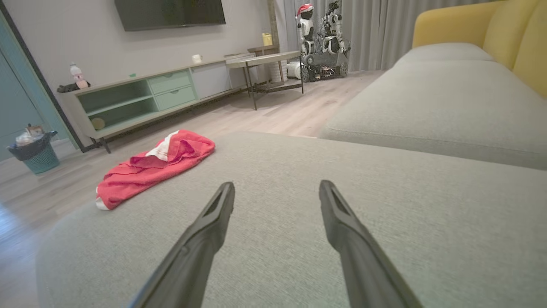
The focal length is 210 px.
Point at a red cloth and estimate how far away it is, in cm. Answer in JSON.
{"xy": [179, 152], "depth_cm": 42.5}
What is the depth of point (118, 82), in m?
1.697
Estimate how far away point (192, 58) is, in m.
2.270
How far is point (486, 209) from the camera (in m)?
0.206
